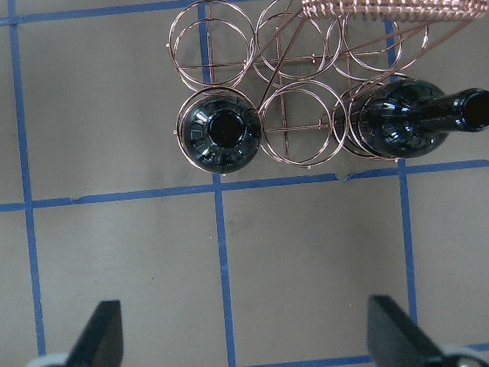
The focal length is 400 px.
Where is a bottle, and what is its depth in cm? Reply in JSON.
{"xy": [403, 118], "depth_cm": 34.3}
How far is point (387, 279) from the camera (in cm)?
52.0
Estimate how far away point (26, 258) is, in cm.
52.1
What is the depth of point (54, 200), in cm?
52.0
